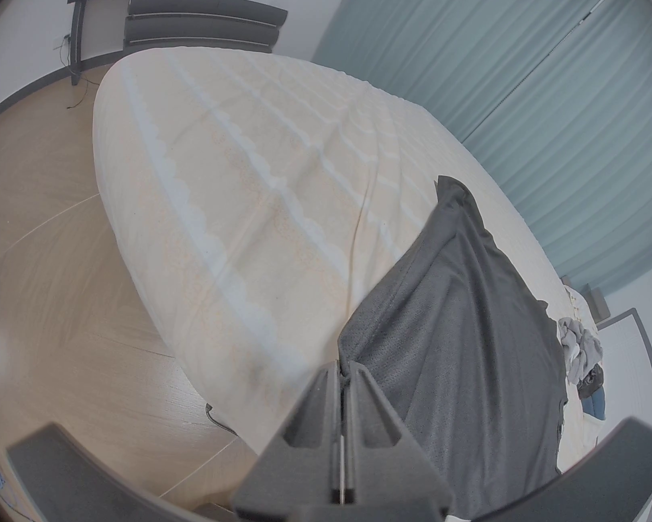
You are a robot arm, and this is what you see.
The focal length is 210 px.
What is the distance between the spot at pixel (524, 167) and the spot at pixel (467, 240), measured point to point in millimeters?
around 1456mm
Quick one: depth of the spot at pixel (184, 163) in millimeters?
around 139mm
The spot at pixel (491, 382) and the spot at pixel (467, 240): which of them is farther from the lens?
the spot at pixel (467, 240)
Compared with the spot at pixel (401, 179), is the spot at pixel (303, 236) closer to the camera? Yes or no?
yes
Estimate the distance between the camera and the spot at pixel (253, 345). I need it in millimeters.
around 110mm
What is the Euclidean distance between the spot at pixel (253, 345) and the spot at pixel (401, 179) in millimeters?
around 268mm
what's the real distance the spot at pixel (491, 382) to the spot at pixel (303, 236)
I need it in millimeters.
around 235mm
